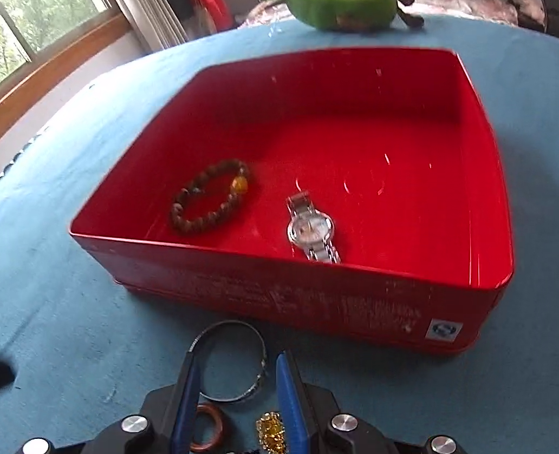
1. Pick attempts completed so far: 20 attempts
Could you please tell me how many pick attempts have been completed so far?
So far, 20 pick attempts have been completed.
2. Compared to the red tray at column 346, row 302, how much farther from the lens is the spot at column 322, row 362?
The gap is 2.7 cm.
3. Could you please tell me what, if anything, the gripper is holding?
The gripper does not appear to be holding anything, although its open fingers are on either side of a thin silver-coloured bangle.
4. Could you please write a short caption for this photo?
Jewellery in and around an open red box on a blue surface, seen from above a gripper.
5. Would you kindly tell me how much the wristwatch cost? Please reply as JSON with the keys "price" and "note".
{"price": null, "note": "The photo does not show what the watch cost, so I cannot tell."}
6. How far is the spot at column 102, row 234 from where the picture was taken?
About 21.9 cm.
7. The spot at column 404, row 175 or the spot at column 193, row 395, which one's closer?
the spot at column 193, row 395
